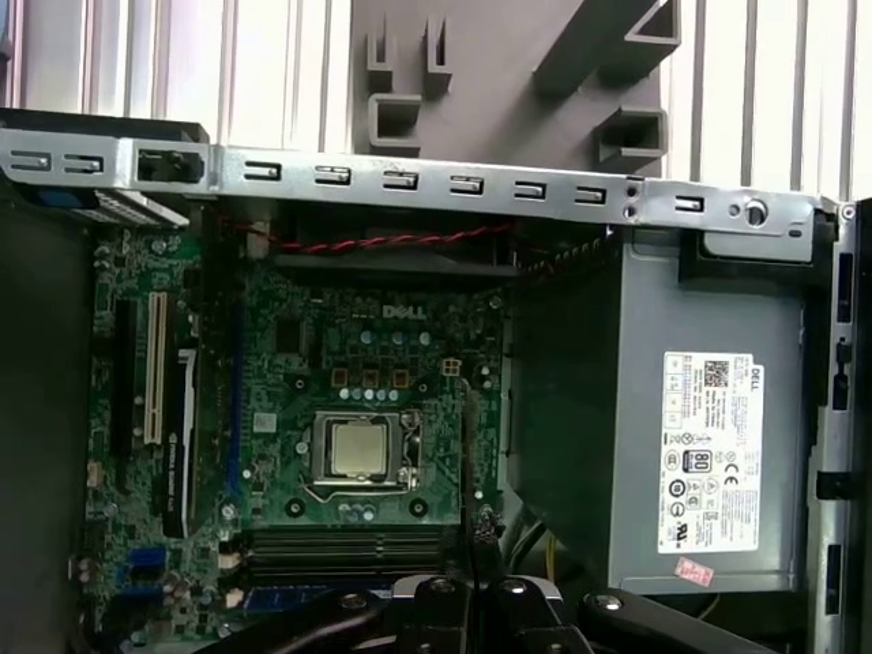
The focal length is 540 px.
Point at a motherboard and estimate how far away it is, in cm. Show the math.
Position in the image: (279, 416)
Edge pixels: (90, 430), (497, 452)
Size in pixels = √((497 - 90)² + (452 - 430)²) = 408 px
True size ≈ 24.2 cm
Distance from the camera = focal length · true size / size in pixels = 540 · 24.2 / 408 = 32.0 cm
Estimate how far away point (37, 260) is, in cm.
26.4
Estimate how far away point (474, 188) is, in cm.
18.1
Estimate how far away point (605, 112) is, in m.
0.358
